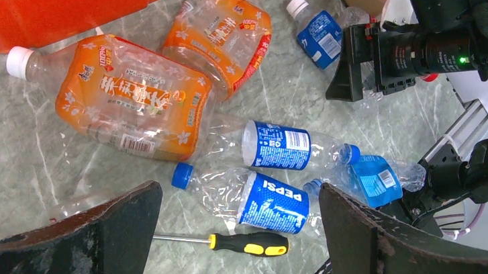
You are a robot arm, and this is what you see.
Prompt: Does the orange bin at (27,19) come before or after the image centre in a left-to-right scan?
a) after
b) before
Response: b

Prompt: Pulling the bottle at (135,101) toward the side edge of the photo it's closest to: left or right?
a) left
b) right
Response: a

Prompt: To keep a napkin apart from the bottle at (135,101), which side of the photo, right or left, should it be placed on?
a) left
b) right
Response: b

